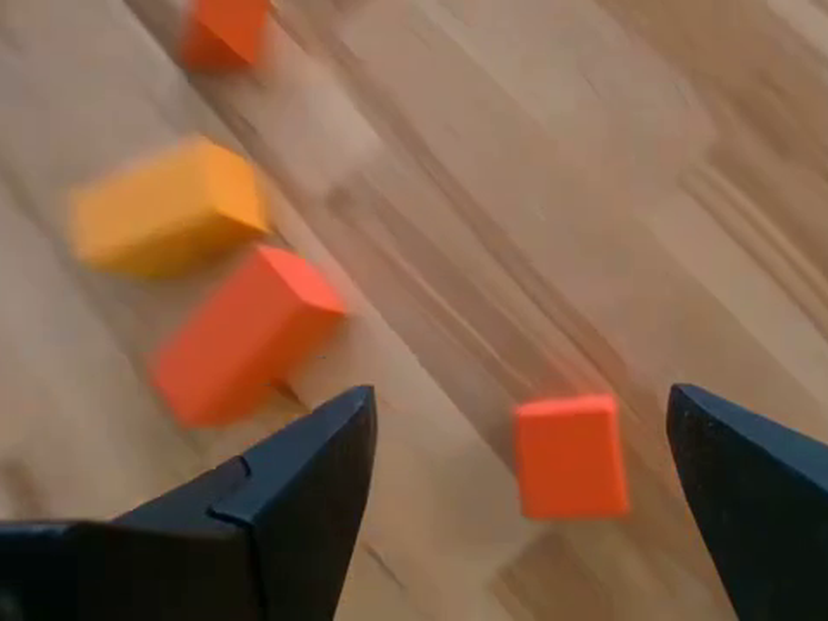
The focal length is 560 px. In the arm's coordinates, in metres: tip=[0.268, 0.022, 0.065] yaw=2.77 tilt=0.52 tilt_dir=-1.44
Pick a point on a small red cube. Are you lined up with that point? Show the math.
Small red cube: pixel (570, 456)
Going straight down, the gripper lands at: (571, 389)
Error right in the image ≈ 0.001 m
Error up in the image ≈ -0.019 m
Image right, in the arm's axes = (cos(yaw), sin(yaw)) = (cos(2.77), sin(2.77)) = (-0.932, 0.363)
Image up, in the arm's axes = (-sin(yaw), cos(yaw)) = (-0.363, -0.932)
Move = error right × image right + error up × image up = 0.001 × (-0.932, 0.363) + (-0.019) × (-0.363, -0.932) = (0.006, 0.018) m
Target = tip + move = (0.268, 0.022) + (0.006, 0.018) = (0.274, 0.040) m
Length of the move = √(0.006² + 0.018²) = 0.019 m
Lined up (within 0.02 m)? 0.019 < 0.02, so yes
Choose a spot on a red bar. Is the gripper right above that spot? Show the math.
Red bar: pixel (244, 333)
Going straight down, the gripper lands at: (571, 389)
Error right in the image ≈ -0.100 m
Error up in the image ≈ 0.018 m
Image right, in the arm's axes = (cos(yaw), sin(yaw)) = (cos(2.77), sin(2.77)) = (-0.932, 0.363)
Image up, in the arm's axes = (-sin(yaw), cos(yaw)) = (-0.363, -0.932)
Move = error right × image right + error up × image up = -0.100 × (-0.932, 0.363) + 0.018 × (-0.363, -0.932) = (0.087, -0.053) m
Target = tip + move = (0.268, 0.022) + (0.087, -0.053) = (0.355, -0.031) m
Length of the move = √(0.087² + (-0.053)²) = 0.102 m
Lined up (within 0.02 m)? 0.102 ≥ 0.02, so no
